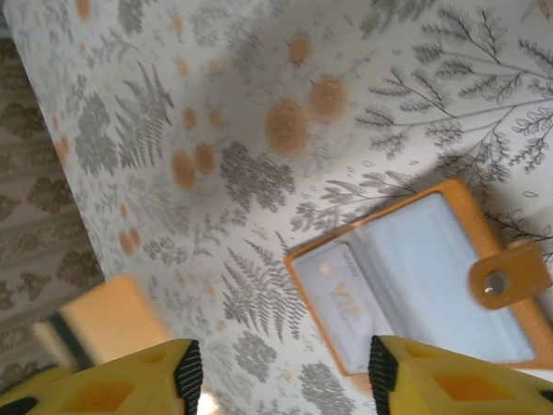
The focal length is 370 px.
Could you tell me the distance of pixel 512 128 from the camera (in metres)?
0.168

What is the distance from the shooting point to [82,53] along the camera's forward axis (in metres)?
0.452

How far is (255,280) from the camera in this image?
337 mm

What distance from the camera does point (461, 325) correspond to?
19.5 centimetres

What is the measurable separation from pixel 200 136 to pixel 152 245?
0.194 m

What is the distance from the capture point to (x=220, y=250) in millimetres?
362

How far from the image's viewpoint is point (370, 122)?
0.216m

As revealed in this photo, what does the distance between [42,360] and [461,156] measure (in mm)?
699

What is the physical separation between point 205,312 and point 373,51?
1.076ft

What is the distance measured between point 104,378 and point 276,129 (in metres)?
0.221

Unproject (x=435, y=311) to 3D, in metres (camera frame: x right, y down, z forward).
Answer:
(0.090, 0.059, 0.204)

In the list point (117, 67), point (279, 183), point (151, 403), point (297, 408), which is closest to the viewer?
point (151, 403)

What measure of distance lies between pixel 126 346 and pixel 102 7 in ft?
1.300

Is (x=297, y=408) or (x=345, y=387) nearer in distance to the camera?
(x=345, y=387)

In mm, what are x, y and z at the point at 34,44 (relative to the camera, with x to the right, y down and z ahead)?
(-367, -247, 555)

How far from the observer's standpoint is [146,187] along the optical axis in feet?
1.419

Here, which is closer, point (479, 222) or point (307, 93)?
point (479, 222)

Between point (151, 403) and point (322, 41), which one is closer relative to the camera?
point (151, 403)

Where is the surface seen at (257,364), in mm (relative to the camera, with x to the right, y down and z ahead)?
(-19, 162, 372)

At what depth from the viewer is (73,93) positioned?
504 mm

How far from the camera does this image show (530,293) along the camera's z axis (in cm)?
14.6

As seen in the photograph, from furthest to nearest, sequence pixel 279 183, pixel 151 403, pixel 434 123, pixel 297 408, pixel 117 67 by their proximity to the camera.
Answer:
pixel 117 67, pixel 297 408, pixel 279 183, pixel 434 123, pixel 151 403

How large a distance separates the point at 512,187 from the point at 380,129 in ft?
0.248
